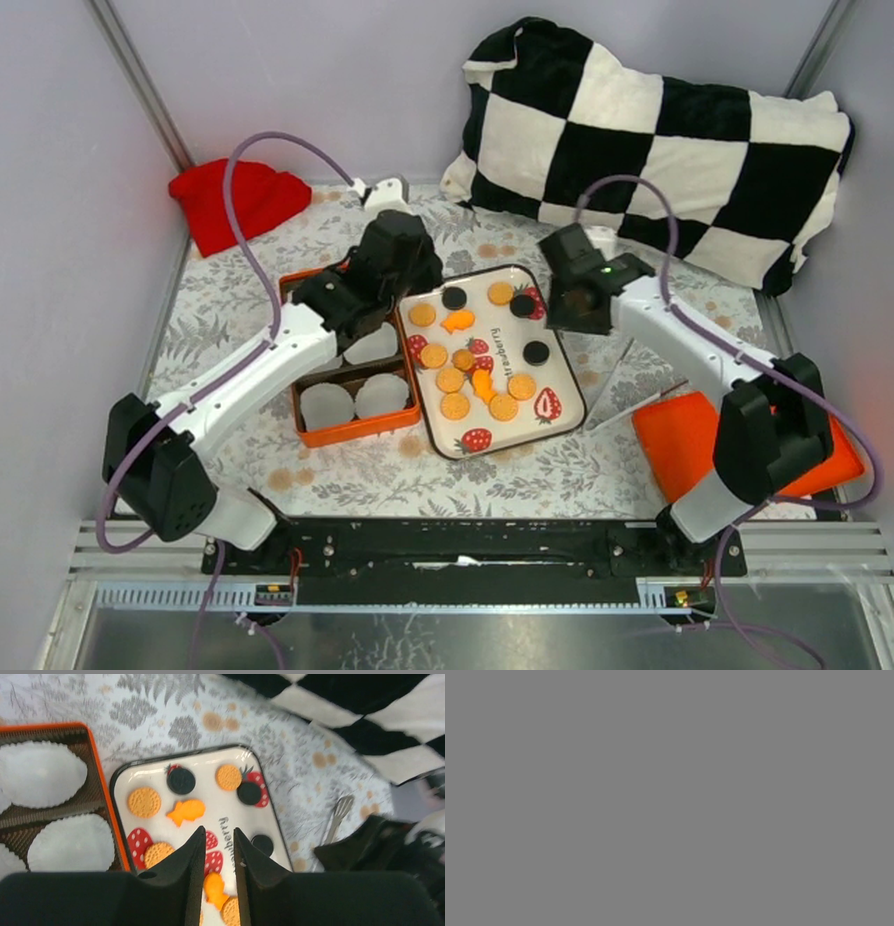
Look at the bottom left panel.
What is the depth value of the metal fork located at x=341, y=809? The camera is 520 millimeters from the metal fork located at x=341, y=809.
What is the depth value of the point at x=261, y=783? The camera is 434 millimeters from the point at x=261, y=783.
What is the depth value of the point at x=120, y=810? The camera is 335 millimeters from the point at x=120, y=810.
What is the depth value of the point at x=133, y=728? The camera is 365 millimeters from the point at x=133, y=728.
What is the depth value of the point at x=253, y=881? The camera is 67 millimeters from the point at x=253, y=881.
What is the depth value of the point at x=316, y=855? The camera is 311 millimeters from the point at x=316, y=855.
